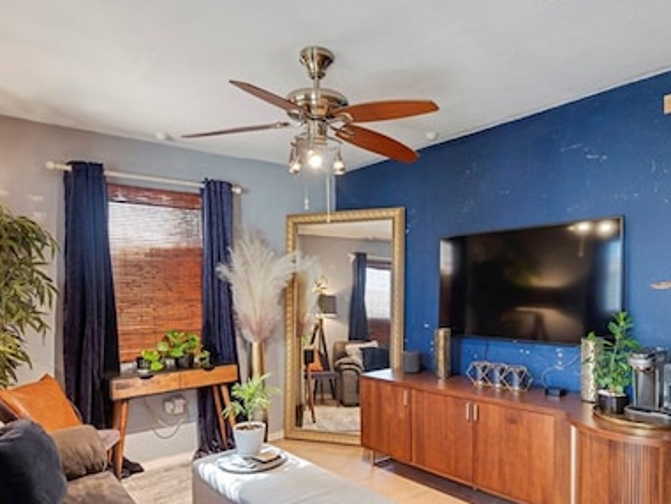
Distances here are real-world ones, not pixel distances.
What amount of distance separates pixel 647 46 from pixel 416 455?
279 centimetres

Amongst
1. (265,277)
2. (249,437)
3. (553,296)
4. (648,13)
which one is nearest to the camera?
(648,13)

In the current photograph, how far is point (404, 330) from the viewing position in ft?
12.9

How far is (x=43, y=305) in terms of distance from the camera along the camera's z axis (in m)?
3.43

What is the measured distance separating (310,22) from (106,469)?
2479 mm

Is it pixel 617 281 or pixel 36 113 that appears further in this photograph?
pixel 36 113

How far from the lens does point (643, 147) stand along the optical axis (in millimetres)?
2574

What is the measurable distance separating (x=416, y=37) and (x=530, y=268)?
1.63 meters

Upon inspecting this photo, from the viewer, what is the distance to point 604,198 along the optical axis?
2.73m

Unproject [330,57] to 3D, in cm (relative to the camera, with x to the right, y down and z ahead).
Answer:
(-2, -97, 241)

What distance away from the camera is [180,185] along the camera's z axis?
4.08 metres

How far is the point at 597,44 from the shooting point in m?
2.25

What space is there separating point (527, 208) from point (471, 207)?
0.46 meters

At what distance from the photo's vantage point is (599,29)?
2.12 metres

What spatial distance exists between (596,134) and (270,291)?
107 inches

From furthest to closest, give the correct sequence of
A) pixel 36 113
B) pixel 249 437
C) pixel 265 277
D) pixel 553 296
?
pixel 265 277 > pixel 36 113 > pixel 553 296 > pixel 249 437

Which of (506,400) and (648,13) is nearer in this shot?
(648,13)

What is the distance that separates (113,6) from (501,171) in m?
2.48

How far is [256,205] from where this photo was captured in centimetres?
450

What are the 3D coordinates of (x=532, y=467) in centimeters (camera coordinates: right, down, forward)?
(113, 123, 253)

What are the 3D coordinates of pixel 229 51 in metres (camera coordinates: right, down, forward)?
(-0.52, -1.00, 2.46)

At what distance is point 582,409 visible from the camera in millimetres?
2459

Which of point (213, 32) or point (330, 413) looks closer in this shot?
point (213, 32)
